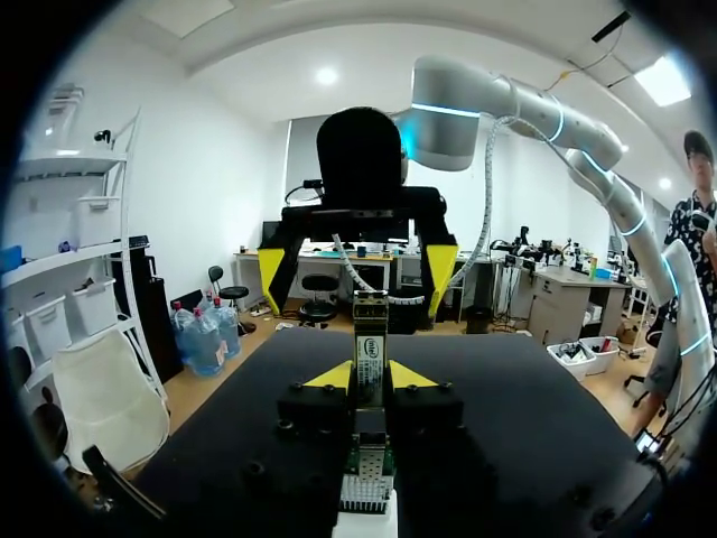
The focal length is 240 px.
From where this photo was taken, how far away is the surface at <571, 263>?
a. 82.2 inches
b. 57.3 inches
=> a
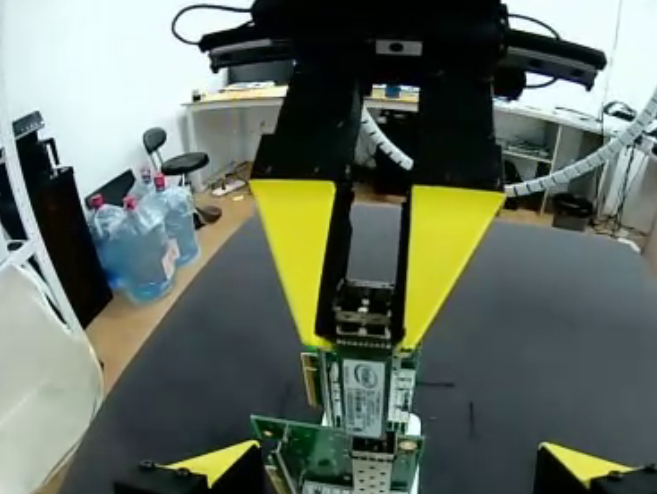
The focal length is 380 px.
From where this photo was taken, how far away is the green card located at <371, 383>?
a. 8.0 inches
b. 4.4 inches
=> b
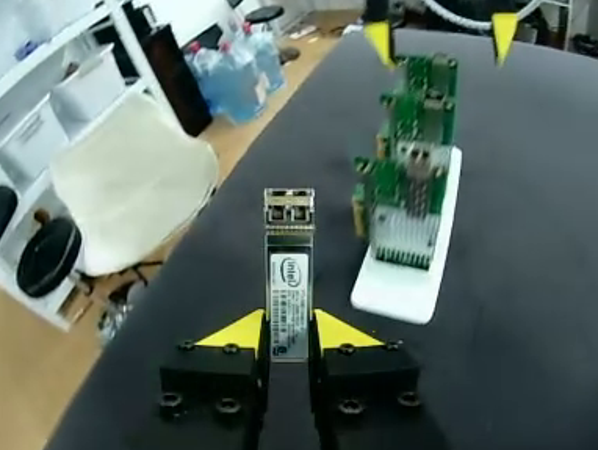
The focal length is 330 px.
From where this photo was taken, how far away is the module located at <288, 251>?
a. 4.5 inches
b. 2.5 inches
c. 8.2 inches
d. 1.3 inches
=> a
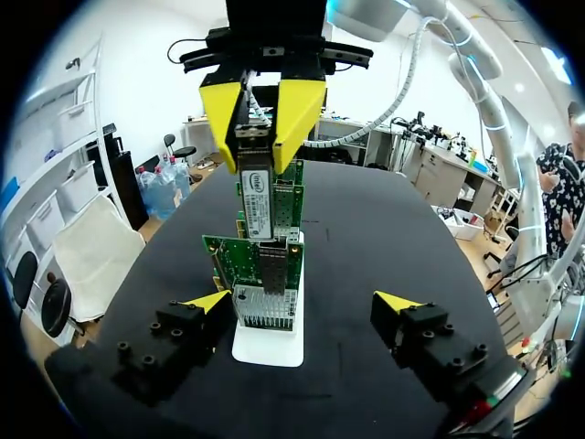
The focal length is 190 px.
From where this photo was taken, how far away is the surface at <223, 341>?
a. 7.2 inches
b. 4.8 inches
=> a
